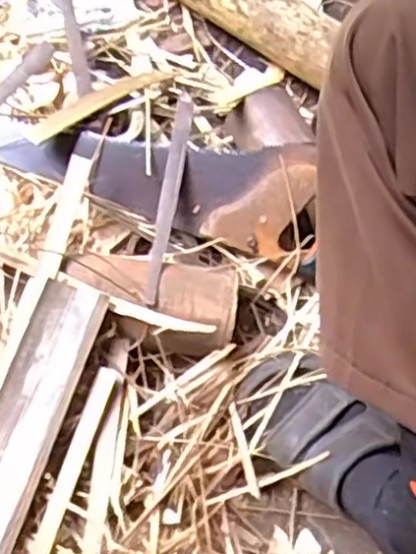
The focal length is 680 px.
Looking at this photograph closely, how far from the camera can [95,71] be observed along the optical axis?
30.35 inches

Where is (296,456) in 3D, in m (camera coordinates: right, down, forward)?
(0.077, 0.153, 0.607)

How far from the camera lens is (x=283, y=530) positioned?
2.076ft

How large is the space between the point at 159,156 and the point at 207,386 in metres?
0.231

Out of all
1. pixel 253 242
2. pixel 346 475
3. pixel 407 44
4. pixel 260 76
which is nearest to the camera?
pixel 407 44

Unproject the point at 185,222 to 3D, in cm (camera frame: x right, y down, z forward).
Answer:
(-2.3, -5.5, 68.6)

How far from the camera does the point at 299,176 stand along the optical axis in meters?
0.672

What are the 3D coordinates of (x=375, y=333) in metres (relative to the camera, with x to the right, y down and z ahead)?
(0.114, 0.038, 0.472)

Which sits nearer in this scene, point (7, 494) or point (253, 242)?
point (7, 494)

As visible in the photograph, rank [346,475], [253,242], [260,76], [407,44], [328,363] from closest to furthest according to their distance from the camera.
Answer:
[407,44] → [328,363] → [346,475] → [253,242] → [260,76]

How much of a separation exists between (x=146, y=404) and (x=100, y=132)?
27.9 centimetres

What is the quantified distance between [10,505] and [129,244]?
0.257 metres

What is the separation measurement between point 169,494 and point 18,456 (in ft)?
0.420

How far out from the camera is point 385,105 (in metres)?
0.372

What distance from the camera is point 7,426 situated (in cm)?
56.3

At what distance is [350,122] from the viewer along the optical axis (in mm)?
398

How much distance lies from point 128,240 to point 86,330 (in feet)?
0.425

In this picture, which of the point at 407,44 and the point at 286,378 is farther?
the point at 286,378

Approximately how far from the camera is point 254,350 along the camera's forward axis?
667 millimetres

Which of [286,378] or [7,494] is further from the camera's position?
[286,378]

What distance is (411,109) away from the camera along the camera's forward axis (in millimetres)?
362

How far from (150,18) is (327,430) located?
542 mm

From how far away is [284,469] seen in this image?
1.978 ft
